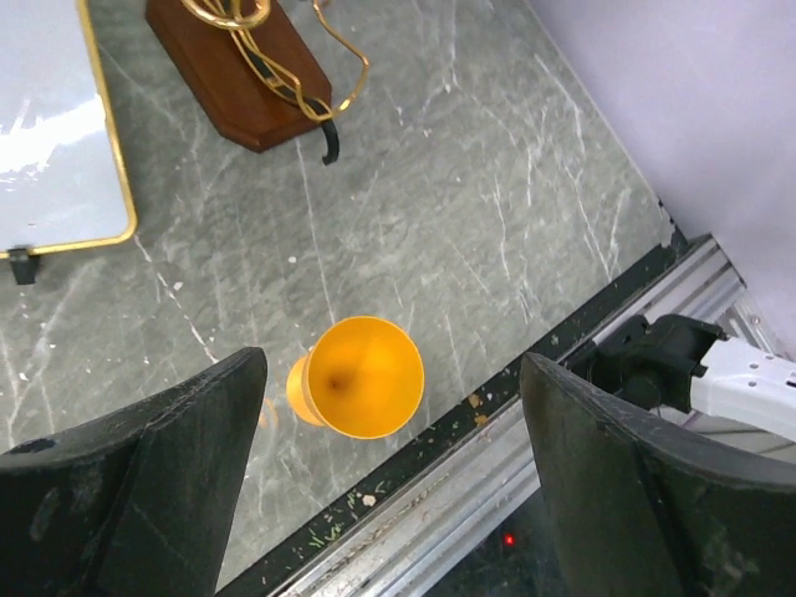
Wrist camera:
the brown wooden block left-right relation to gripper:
left
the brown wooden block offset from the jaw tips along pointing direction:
389 mm
